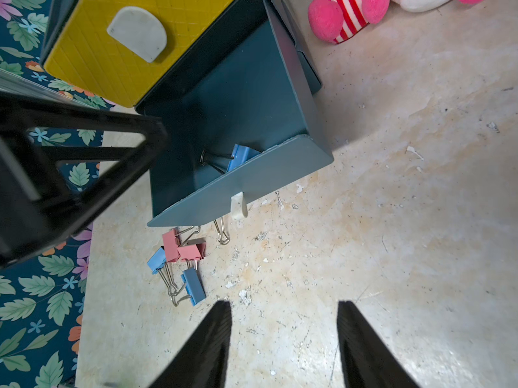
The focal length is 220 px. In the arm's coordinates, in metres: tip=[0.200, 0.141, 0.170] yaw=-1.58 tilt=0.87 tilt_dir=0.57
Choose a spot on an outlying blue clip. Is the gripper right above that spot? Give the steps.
Outlying blue clip: at (195, 285)
Going straight down, the gripper lands at: (365, 273)
Offset right in the picture ≈ -0.253 m
Offset up in the picture ≈ -0.033 m
Picture right, in the arm's axes = (cos(yaw), sin(yaw)) = (cos(-1.58), sin(-1.58)) = (-0.009, -1.000)
Picture up, in the arm's axes = (-sin(yaw), cos(yaw)) = (1.000, -0.009)
Move = offset right × picture right + offset up × picture up = -0.253 × (-0.009, -1.000) + (-0.033) × (1.000, -0.009) = (-0.031, 0.253) m
New position = tip + move = (0.200, 0.141) + (-0.031, 0.253) = (0.169, 0.394) m
Length of the move = √((-0.031)² + 0.253²) = 0.255 m
Lined up (within 0.02 m)? 0.255 ≥ 0.02, so no
